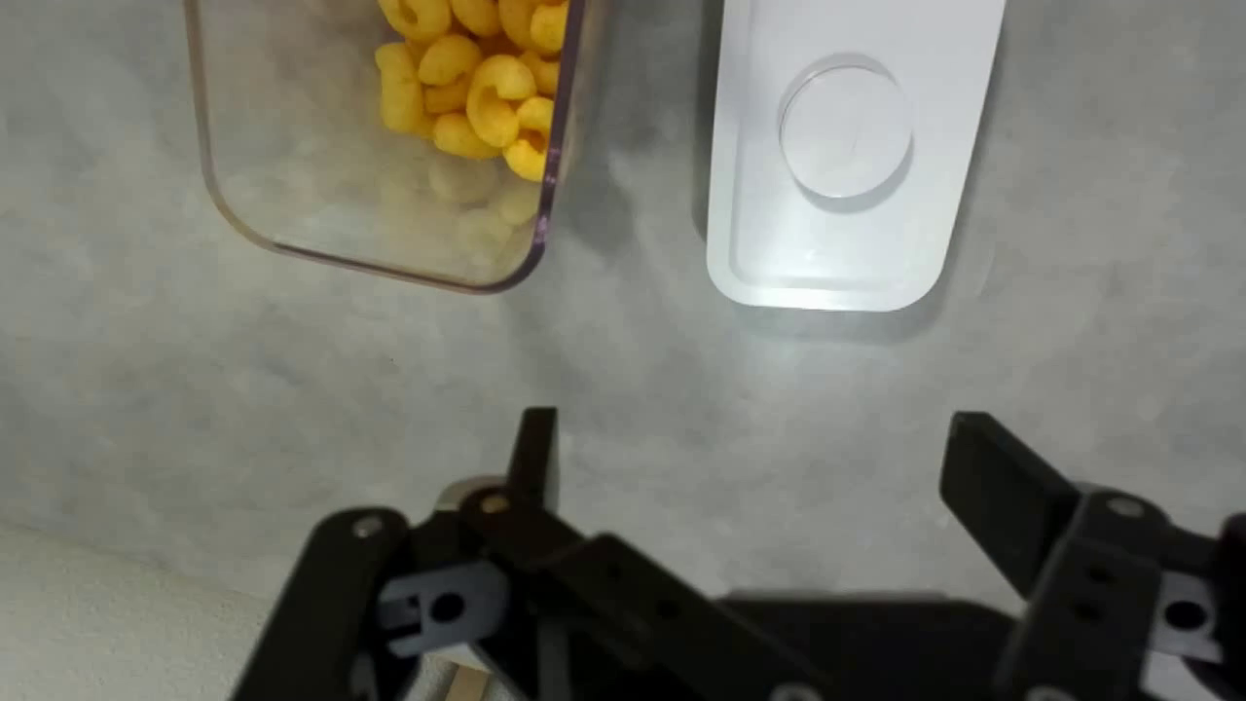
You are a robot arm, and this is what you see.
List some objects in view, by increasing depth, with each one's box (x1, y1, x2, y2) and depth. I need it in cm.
yellow puffed snack: [519, 51, 560, 96], 29.2 cm
yellow puffed snack: [466, 55, 536, 148], 29.3 cm
yellow puffed snack: [419, 34, 483, 86], 29.7 cm
yellow puffed snack: [503, 96, 554, 182], 30.1 cm
yellow puffed snack: [374, 43, 424, 133], 30.7 cm
yellow puffed snack: [423, 74, 472, 115], 30.8 cm
yellow puffed snack: [433, 112, 500, 160], 31.1 cm
white plastic lid: [780, 65, 912, 199], 32.6 cm
yellow puffed snack: [428, 156, 499, 203], 34.9 cm

